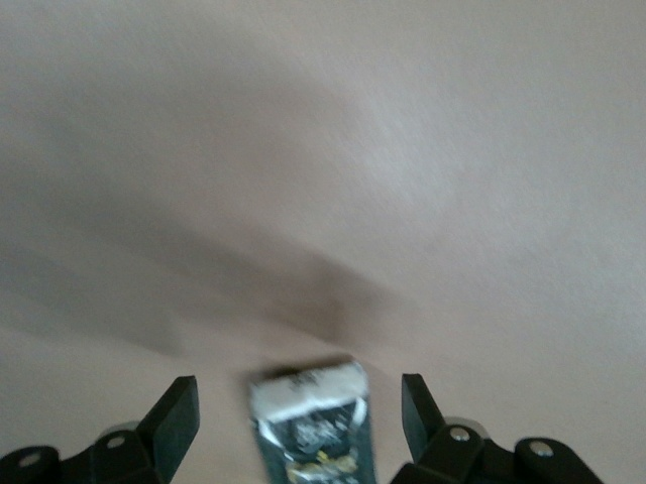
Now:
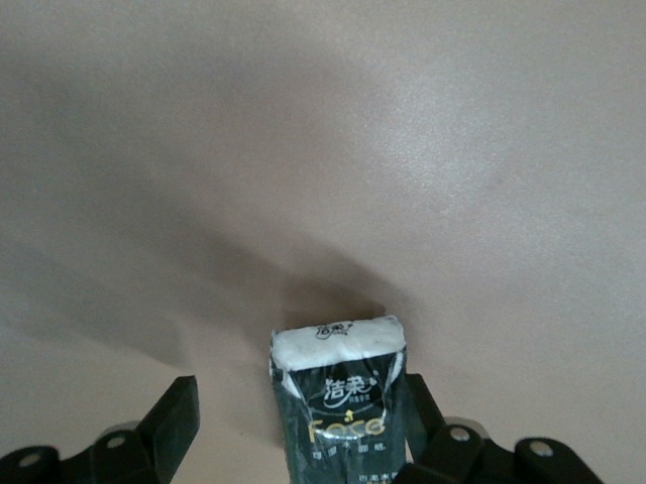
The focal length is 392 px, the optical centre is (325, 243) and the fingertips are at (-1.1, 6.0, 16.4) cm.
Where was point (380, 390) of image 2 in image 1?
[347, 433]
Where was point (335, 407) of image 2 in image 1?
[309, 450]
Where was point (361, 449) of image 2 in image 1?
out of view
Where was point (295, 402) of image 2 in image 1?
[273, 448]
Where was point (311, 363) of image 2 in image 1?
[285, 414]
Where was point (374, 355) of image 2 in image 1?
[340, 402]
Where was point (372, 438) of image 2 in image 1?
[346, 475]
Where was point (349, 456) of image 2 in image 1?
out of view
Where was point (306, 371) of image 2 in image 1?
[281, 421]
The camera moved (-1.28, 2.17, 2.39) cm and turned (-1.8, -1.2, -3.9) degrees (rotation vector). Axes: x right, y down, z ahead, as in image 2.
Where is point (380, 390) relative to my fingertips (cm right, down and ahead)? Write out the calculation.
Same point in image 1: (347, 433)
Lens distortion: small
Corrected for the turn = (347, 433) rotated by (1.8, 1.2, 3.9) degrees = (342, 420)
Disparity in x = 342 − 380 = -38 px
Pixels from centre = 342 − 325 = 17 px
Depth = (focal length × move right − pixels from centre × move ahead) ÷ disparity = (392 × (-1.28) − 17 × 2.39) ÷ (-38) = (-501.76 − 40.63) ÷ (-38) = -542.39 ÷ (-38) = 14.3 cm
Right of the camera = (x − centre x) × depth ÷ focal length = (380 − 325) × 14.3 ÷ 392 = 2.0 cm
Down from the camera = (y − centre y) × depth ÷ focal length = (390 − 243) × 14.3 ÷ 392 = 5.4 cm
From the fingertips = (right, down, depth) − fingertips = (2.0, 5.4, 14.3) − (-1.1, 6.0, 16.4) = (3.1, -0.6, -2.1) cm
Would the fingertips close on that exact spot? maybe
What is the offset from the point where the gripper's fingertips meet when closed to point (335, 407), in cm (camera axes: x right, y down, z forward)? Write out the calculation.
Same point in image 1: (309, 450)
Lens distortion: small
Corrected for the turn = (309, 450) rotated by (1.8, 1.2, 3.9) degrees = (304, 433)
Disparity in x = 304 − 335 = -31 px
Pixels from centre = 304 − 325 = -21 px
Depth = (focal length × move right − pixels from centre × move ahead) ÷ disparity = (392 × (-1.28) − (-21) × 2.39) ÷ (-31) = (-501.76 − (-50.19)) ÷ (-31) = -451.57 ÷ (-31) = 14.6 cm
Right of the camera = (x − centre x) × depth ÷ focal length = (335 − 325) × 14.6 ÷ 392 = 0.4 cm
Down from the camera = (y − centre y) × depth ÷ focal length = (407 − 243) × 14.6 ÷ 392 = 6.1 cm
From the fingertips = (right, down, depth) − fingertips = (0.4, 6.1, 14.6) − (-1.1, 6.0, 16.4) = (1.5, 0.1, -1.8) cm
Would the fingertips close on that exact spot? yes
